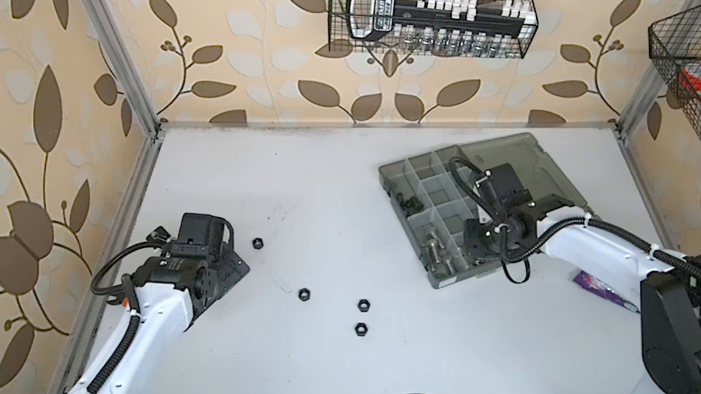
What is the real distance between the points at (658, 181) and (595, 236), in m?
0.717
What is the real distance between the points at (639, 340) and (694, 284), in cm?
8.4
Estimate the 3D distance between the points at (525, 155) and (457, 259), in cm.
35.1
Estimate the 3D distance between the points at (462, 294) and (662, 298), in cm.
50.4
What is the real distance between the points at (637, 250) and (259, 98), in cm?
89.5
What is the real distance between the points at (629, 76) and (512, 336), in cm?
67.6
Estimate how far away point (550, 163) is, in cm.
114.5
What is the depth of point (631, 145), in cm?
125.3
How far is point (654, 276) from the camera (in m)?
0.502
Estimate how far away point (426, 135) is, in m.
1.230
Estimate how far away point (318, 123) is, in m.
1.256
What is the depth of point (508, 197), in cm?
74.5
